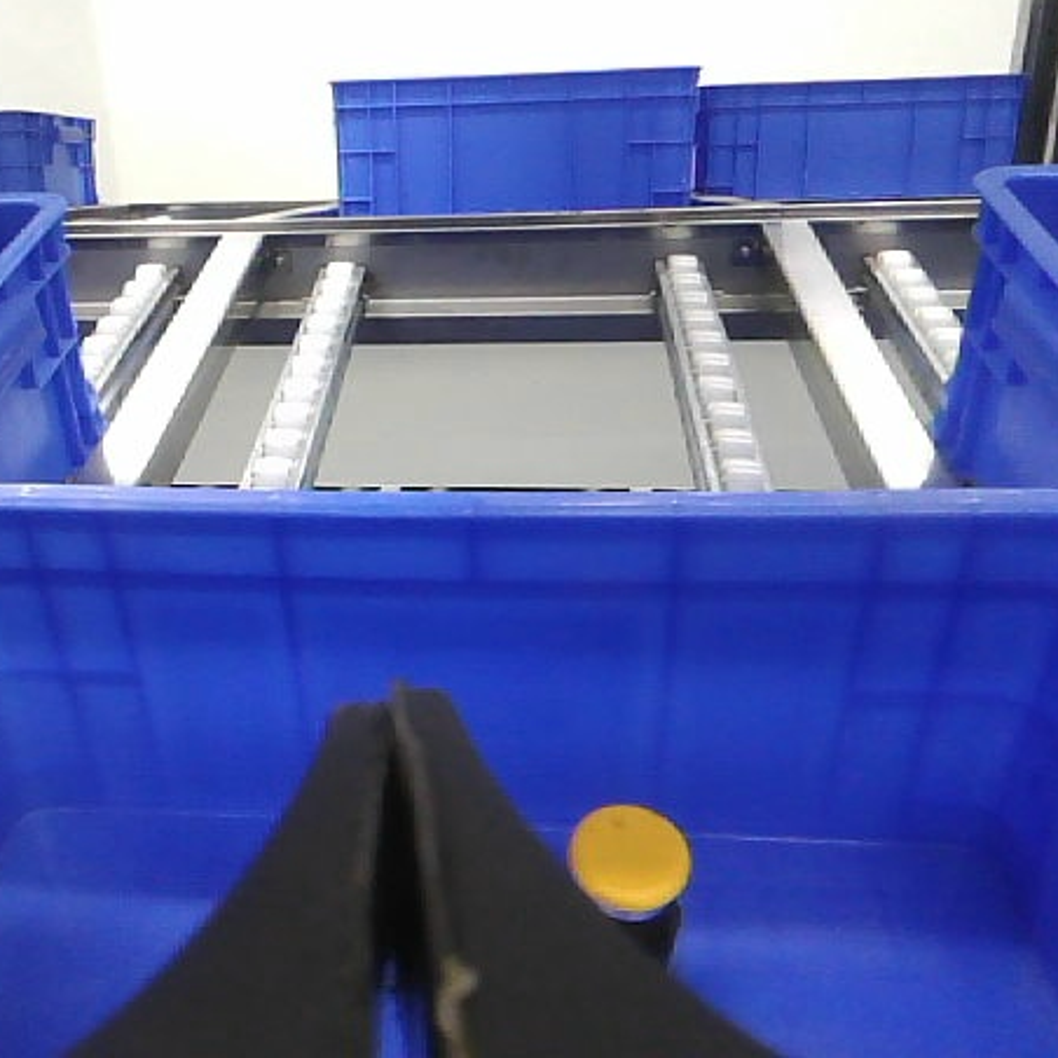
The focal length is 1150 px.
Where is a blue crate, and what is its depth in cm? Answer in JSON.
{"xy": [5, 150], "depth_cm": 183.1}
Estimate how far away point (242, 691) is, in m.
0.452
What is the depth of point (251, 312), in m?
1.046
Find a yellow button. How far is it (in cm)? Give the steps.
Location: (628, 853)
Opposite edges: (588, 816), (672, 900)
Size in the image = √((672 - 588)² + (900 - 816)²) = 119 px
Real size ≈ 3.7 cm
Distance from the camera = focal length · real size / size in the image = 1150 · 3.7 / 119 = 35.8 cm
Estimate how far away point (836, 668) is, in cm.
41.6
